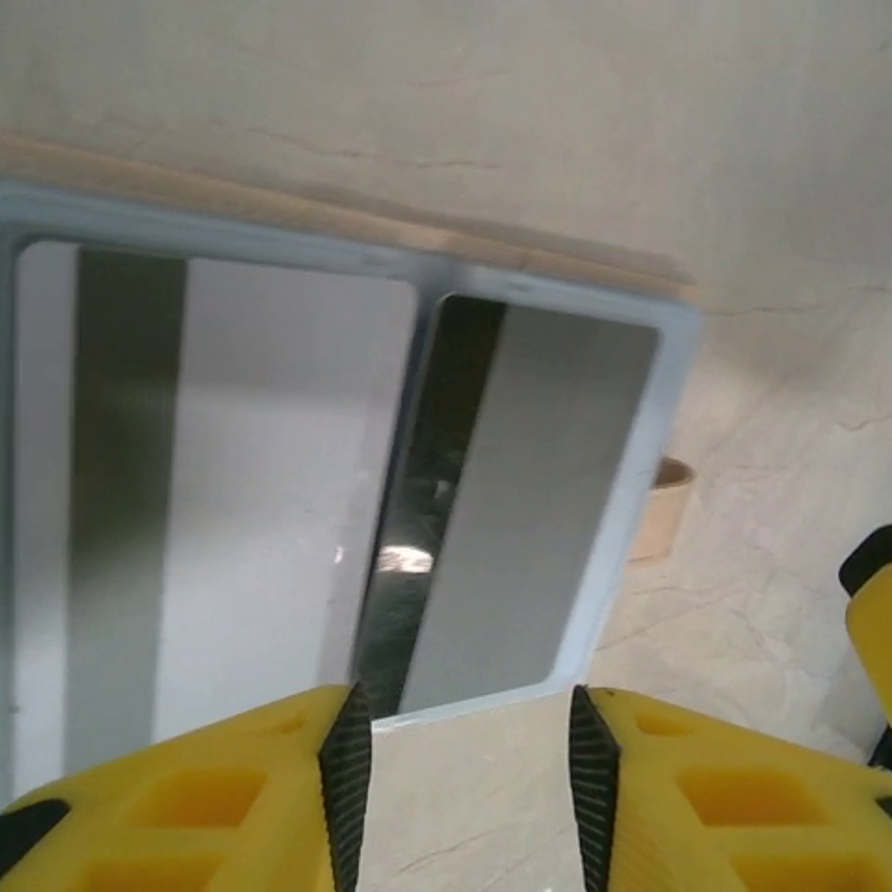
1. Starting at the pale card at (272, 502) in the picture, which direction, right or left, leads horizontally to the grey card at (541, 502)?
right
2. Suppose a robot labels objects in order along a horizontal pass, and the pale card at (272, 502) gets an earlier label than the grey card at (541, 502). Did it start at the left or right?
left
